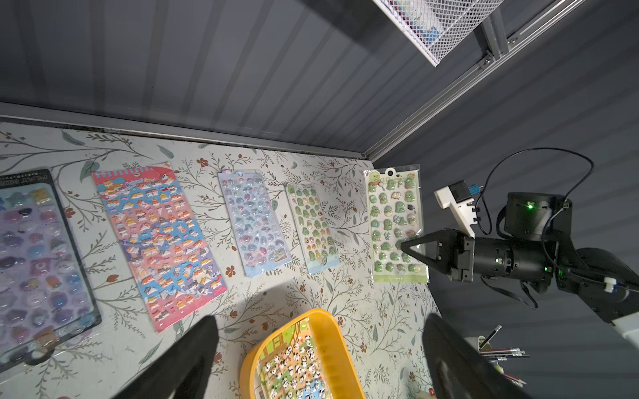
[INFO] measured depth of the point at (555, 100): 531 millimetres
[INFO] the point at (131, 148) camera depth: 346 millimetres
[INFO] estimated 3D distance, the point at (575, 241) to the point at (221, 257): 779 millimetres
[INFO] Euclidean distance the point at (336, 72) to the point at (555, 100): 533 millimetres
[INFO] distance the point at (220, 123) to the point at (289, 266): 312 millimetres
